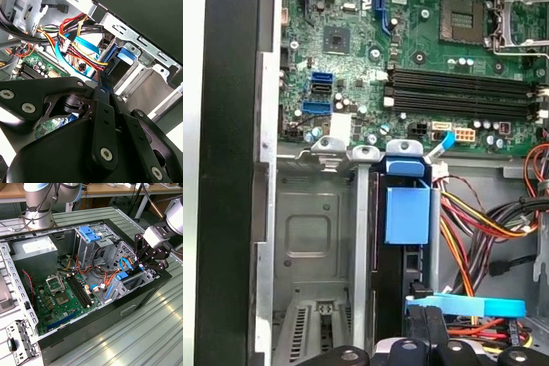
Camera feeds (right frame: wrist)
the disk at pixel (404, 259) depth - 0.17 meters.
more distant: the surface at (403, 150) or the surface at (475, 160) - The surface at (475, 160).
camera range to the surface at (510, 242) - 0.33 meters.
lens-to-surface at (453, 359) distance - 0.10 meters.
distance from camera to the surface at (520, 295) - 0.34 meters.
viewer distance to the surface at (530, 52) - 0.31 meters.
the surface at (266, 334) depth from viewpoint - 0.15 meters.
